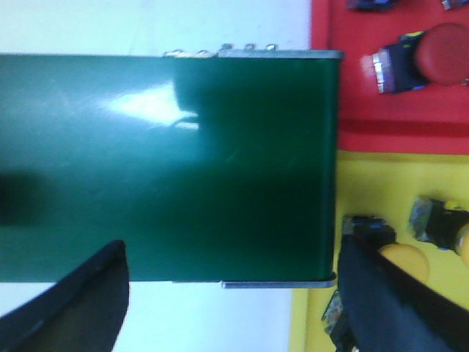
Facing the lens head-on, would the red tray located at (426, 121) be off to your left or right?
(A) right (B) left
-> (B) left
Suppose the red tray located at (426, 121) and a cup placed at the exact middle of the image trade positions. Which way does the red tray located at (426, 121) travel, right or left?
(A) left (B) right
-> (A) left
